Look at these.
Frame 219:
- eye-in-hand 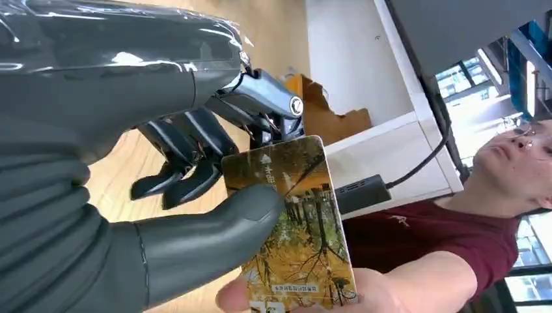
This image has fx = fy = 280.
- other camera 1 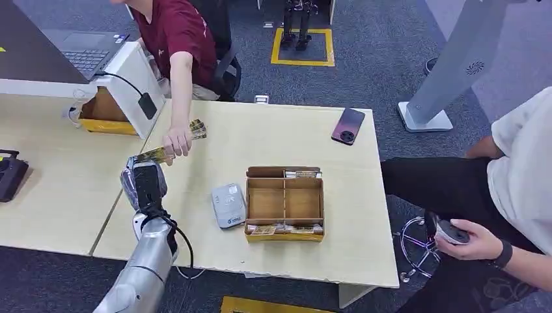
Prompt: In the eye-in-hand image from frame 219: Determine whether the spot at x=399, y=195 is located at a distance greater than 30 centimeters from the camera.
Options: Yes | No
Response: Yes

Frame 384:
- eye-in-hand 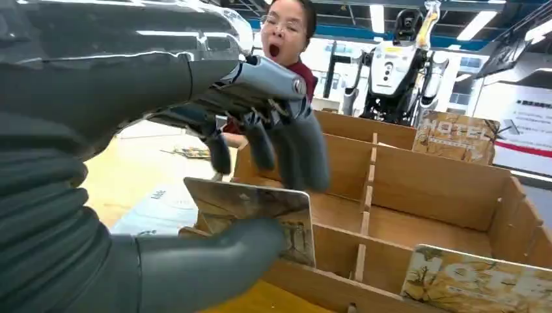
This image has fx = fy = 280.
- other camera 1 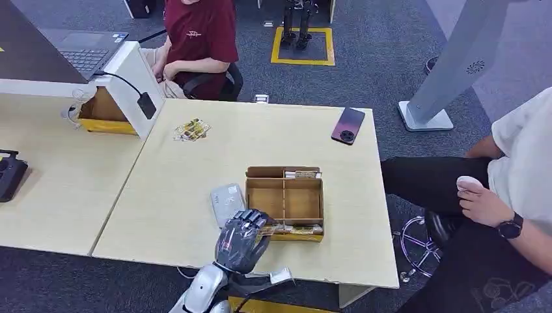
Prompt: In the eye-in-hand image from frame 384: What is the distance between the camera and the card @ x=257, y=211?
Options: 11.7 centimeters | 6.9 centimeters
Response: 11.7 centimeters

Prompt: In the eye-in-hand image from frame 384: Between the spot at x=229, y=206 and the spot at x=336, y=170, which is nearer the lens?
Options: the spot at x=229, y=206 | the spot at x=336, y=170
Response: the spot at x=229, y=206

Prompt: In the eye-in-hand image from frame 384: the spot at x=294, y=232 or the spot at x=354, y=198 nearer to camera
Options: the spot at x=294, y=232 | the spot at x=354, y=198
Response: the spot at x=294, y=232

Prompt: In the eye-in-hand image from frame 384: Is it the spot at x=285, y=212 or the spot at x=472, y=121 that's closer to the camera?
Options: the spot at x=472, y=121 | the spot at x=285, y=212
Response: the spot at x=285, y=212

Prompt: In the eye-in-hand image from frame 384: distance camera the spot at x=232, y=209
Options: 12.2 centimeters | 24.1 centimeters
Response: 12.2 centimeters

